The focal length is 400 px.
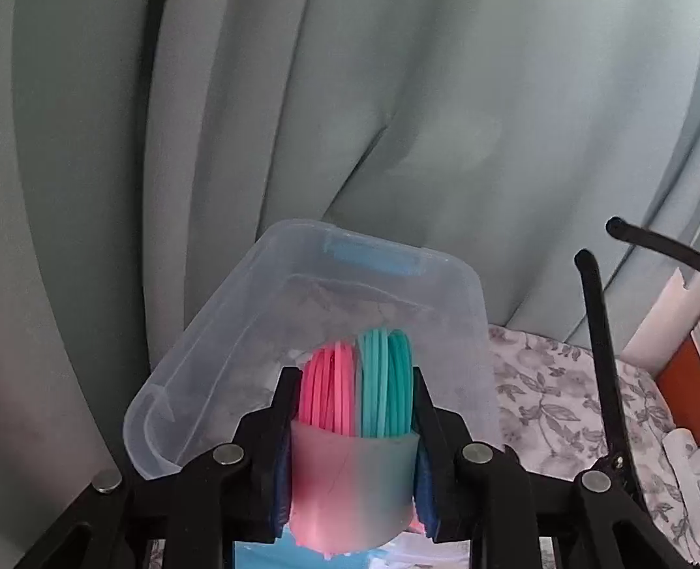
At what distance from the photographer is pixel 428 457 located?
81mm

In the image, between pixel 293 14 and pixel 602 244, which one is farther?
pixel 602 244

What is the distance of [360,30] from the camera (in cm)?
34.9

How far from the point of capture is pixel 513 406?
460 millimetres

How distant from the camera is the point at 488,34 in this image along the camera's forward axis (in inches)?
12.69

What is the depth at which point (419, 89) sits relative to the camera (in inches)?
14.71

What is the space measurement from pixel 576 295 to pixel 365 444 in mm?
520

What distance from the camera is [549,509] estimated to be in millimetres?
64

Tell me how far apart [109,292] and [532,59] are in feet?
1.564

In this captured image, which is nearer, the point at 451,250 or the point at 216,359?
the point at 216,359

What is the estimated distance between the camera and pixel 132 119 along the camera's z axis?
0.268 m

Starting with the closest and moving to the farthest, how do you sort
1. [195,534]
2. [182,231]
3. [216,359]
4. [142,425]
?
[195,534] < [142,425] < [216,359] < [182,231]

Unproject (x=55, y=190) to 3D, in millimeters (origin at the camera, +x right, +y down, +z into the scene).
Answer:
(-212, -67, 226)

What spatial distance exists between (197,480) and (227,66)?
32.6 centimetres

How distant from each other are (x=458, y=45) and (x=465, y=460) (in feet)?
1.258

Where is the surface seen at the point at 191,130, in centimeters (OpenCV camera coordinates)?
(-11.9, -11.5, 26.9)

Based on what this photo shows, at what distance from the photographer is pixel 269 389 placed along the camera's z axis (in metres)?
0.428
